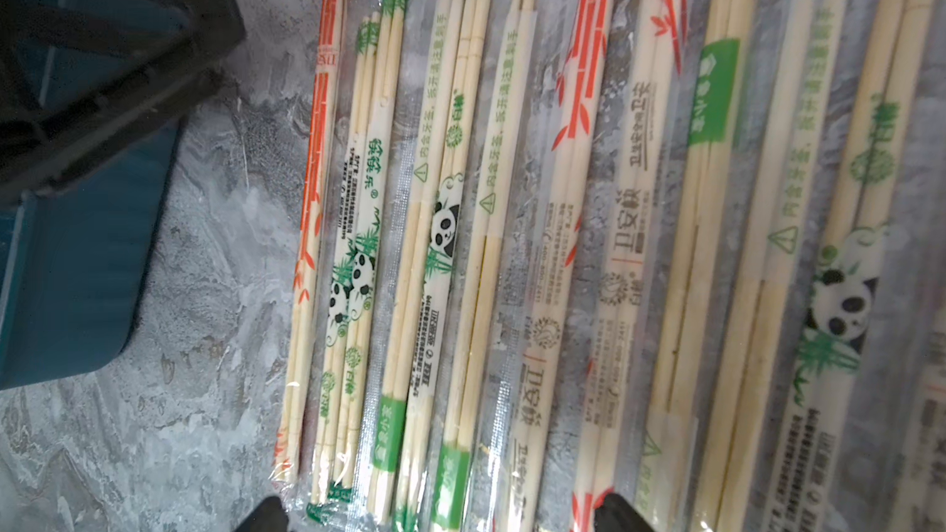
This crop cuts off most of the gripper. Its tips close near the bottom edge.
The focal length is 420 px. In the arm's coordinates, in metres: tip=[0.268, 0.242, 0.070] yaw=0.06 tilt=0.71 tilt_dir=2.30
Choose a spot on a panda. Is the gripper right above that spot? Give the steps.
Panda: at (843, 297)
Spot straight below the gripper: (522, 454)
Error right in the picture: about 0.084 m
Error up in the picture: about 0.048 m
Picture right, in the arm's axes = (cos(yaw), sin(yaw)) = (cos(0.06), sin(0.06)) = (0.998, 0.060)
Picture up, in the arm's axes = (-sin(yaw), cos(yaw)) = (-0.060, 0.998)
Move = error right * picture right + error up * picture up = 0.084 * (0.998, 0.060) + 0.048 * (-0.060, 0.998) = (0.081, 0.053) m
Goal = tip + move = (0.268, 0.242) + (0.081, 0.053) = (0.349, 0.295) m
Distance to move = sqrt(0.081^2 + 0.053^2) = 0.097 m
Lined up (within 0.02 m)? 0.097 >= 0.02, so no
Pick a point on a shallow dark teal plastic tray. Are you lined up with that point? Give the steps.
Shallow dark teal plastic tray: at (24, 284)
Spot straight below the gripper: (522, 454)
Error right in the picture: about -0.224 m
Error up in the picture: about 0.054 m
Picture right, in the arm's axes = (cos(yaw), sin(yaw)) = (cos(0.06), sin(0.06)) = (0.998, 0.060)
Picture up, in the arm's axes = (-sin(yaw), cos(yaw)) = (-0.060, 0.998)
Move = error right * picture right + error up * picture up = -0.224 * (0.998, 0.060) + 0.054 * (-0.060, 0.998) = (-0.227, 0.040) m
Goal = tip + move = (0.268, 0.242) + (-0.227, 0.040) = (0.041, 0.282) m
Distance to move = sqrt((-0.227)^2 + 0.040^2) = 0.230 m
Lined up (within 0.02 m)? 0.230 >= 0.02, so no
